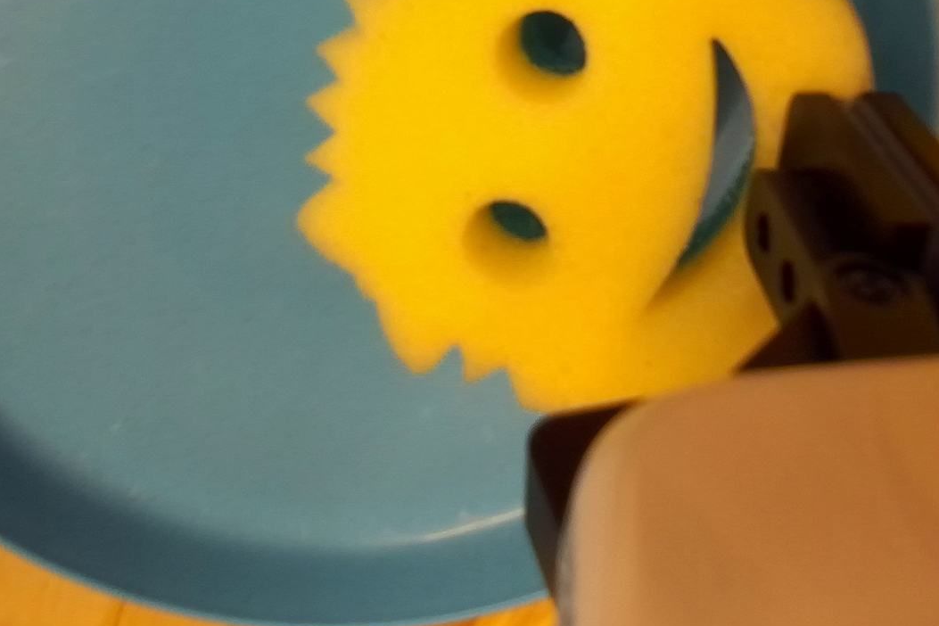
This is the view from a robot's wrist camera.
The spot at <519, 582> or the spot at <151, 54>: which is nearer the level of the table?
the spot at <151, 54>

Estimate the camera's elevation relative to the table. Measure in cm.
~20 cm

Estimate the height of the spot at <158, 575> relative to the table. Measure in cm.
~2 cm

